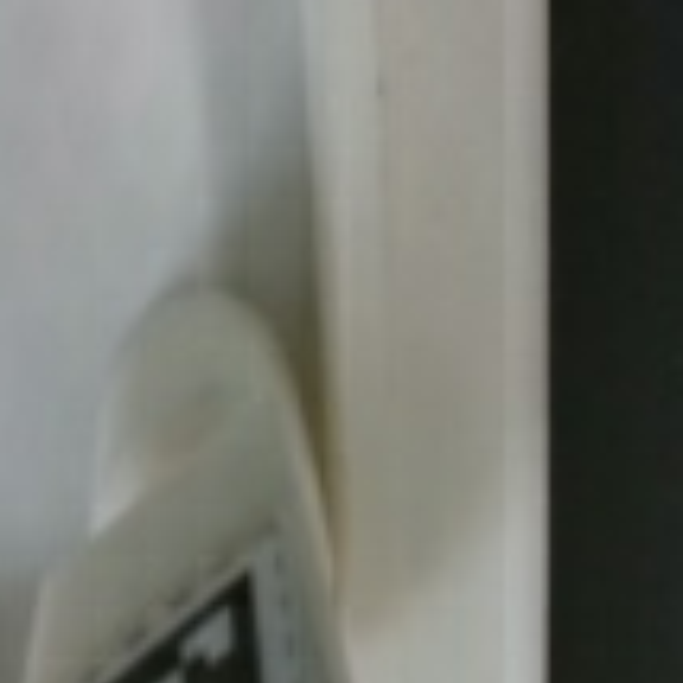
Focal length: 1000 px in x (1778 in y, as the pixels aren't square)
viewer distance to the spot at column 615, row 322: 6 in
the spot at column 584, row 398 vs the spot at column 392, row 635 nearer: the spot at column 392, row 635
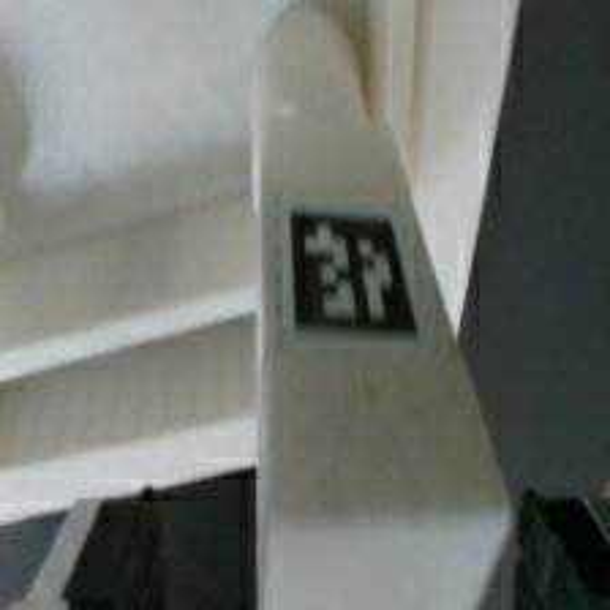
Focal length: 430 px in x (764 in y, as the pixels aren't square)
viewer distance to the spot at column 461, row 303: 6 in
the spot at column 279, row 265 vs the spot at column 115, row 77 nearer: the spot at column 279, row 265
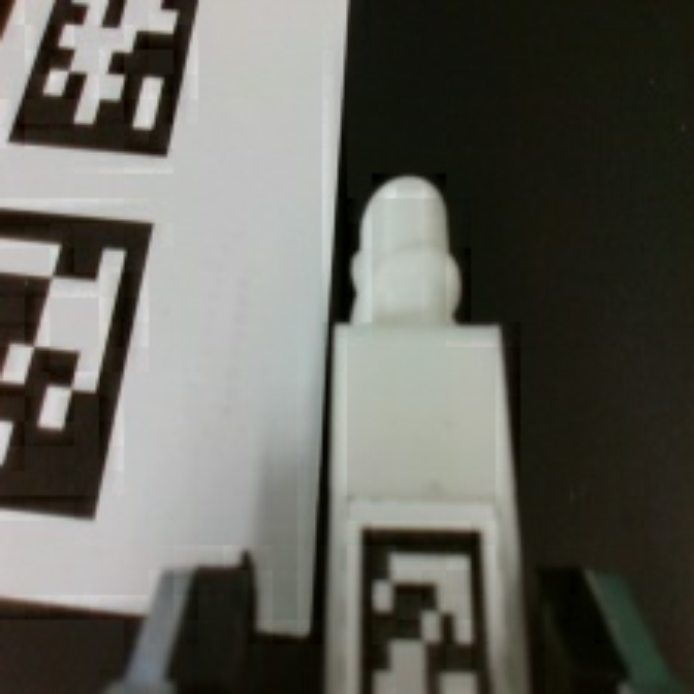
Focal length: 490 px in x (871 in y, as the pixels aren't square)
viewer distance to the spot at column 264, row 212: 5 in
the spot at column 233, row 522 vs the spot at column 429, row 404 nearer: the spot at column 429, row 404
